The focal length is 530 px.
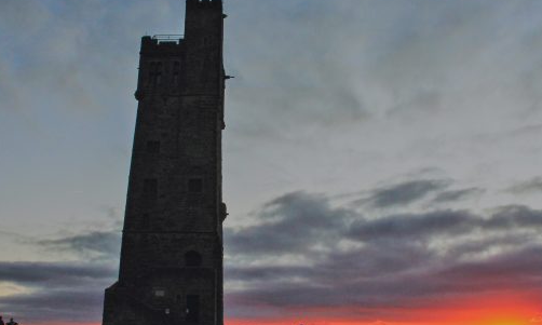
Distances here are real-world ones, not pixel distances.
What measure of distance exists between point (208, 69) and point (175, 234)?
14682 millimetres

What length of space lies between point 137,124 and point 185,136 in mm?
4325

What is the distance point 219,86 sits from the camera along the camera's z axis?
46270mm

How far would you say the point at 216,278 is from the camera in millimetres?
42309

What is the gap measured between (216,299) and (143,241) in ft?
24.7

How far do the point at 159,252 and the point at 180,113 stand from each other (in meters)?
11.8

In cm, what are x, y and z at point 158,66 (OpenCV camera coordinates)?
(-993, -845, 4646)

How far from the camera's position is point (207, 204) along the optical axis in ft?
140

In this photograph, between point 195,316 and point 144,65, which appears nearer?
point 195,316

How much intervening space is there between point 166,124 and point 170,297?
1446 centimetres

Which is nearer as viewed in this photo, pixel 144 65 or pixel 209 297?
pixel 209 297

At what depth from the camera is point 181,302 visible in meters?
39.2

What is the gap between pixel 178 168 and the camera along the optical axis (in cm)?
4368

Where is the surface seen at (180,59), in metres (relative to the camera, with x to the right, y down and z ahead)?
(-7.94, -9.02, 46.49)

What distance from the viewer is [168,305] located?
39.1 meters

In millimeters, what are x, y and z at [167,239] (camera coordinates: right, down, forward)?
(-8187, 6075, 41722)

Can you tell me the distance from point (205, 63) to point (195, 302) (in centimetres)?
2047

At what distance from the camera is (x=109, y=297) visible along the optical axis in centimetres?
3786

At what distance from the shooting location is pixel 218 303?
1721 inches

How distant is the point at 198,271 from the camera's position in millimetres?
39750
